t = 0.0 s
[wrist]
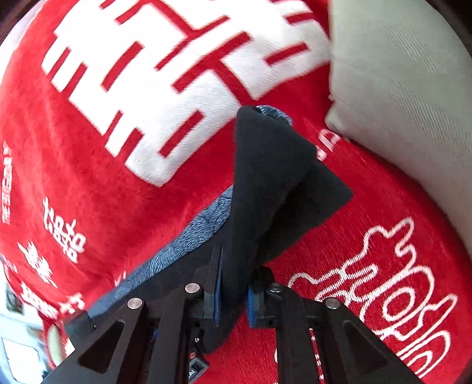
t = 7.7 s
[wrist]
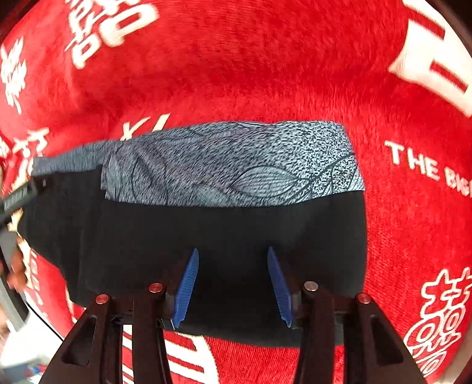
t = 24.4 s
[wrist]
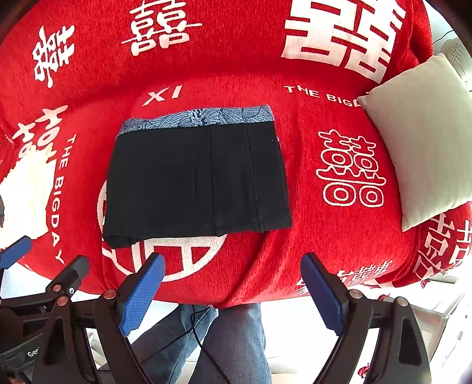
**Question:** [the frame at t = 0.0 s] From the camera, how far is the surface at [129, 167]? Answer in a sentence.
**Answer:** From where the picture was taken, the surface at [129, 167] is about 23.6 centimeters away.

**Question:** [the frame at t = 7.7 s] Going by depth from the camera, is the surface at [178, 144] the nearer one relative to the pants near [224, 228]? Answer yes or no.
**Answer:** no

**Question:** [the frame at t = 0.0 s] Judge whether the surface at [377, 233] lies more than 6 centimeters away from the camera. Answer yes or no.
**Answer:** yes

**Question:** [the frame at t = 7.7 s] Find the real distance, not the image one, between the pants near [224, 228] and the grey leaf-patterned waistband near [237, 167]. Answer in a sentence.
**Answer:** From the pants near [224, 228] to the grey leaf-patterned waistband near [237, 167] it is 4.6 centimeters.

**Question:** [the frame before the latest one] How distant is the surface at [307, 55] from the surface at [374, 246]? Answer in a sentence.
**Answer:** Between the surface at [374, 246] and the surface at [307, 55], the distance is 18.3 centimeters.

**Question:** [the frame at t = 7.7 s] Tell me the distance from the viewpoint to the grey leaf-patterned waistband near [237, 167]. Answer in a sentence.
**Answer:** The grey leaf-patterned waistband near [237, 167] sits 13.8 centimeters from the camera.

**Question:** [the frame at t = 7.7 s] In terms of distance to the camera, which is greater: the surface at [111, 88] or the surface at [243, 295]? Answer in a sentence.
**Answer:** Between the surface at [111, 88] and the surface at [243, 295], the greater distance from the camera belongs to the surface at [111, 88].

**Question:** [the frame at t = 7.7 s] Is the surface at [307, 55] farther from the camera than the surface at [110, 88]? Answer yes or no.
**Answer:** no

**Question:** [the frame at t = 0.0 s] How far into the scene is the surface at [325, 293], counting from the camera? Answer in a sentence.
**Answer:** The z-distance from the camera to the surface at [325, 293] is 14.7 centimeters.

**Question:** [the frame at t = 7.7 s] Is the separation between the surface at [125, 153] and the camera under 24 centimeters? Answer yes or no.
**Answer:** yes

